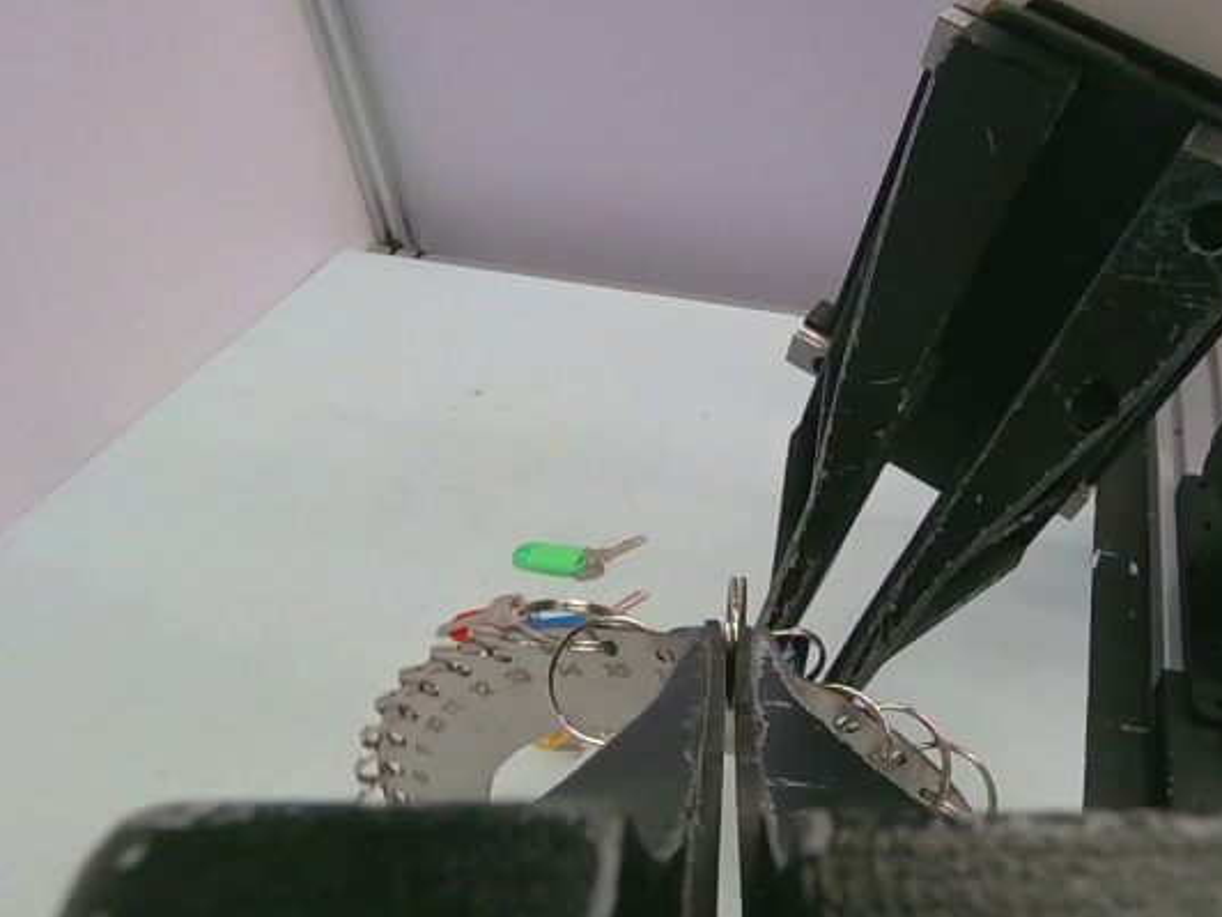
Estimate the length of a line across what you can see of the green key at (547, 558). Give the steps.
Real size ≈ 4.7 cm
Edges: (515, 554), (586, 564)
Apparent size = √((586 - 515)² + (564 - 554)²) = 72 px
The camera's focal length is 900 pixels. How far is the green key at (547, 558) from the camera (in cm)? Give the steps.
Distance = focal length · real size / apparent size = 900 · 4.7 / 72 = 58.8 cm
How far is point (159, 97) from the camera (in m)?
0.643
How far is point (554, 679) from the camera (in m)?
0.169
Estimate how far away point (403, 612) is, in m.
0.541
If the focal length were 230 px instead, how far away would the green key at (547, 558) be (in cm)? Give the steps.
Distance = focal length · real size / apparent size = 230 · 4.7 / 72 = 15.0 cm
